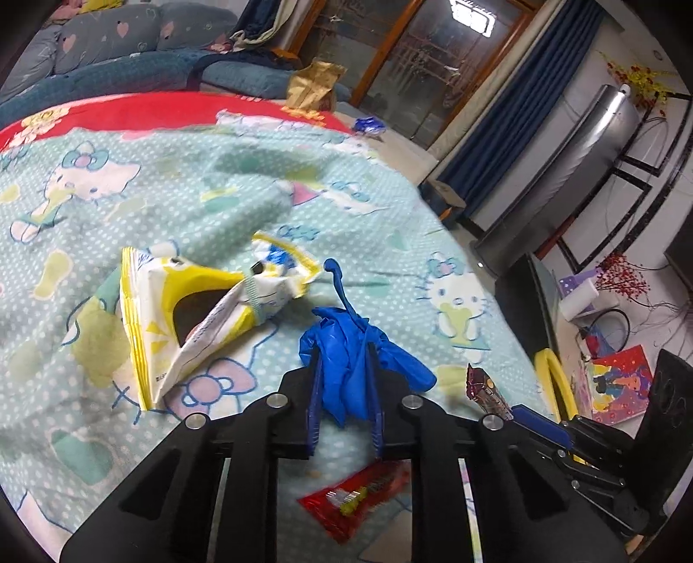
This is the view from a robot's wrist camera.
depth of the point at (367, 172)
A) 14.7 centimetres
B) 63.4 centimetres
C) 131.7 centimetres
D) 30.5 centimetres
D
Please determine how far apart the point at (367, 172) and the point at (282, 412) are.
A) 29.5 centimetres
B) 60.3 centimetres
A
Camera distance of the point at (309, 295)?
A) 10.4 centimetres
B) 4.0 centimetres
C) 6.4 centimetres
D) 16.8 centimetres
D
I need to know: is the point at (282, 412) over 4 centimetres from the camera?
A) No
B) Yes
B
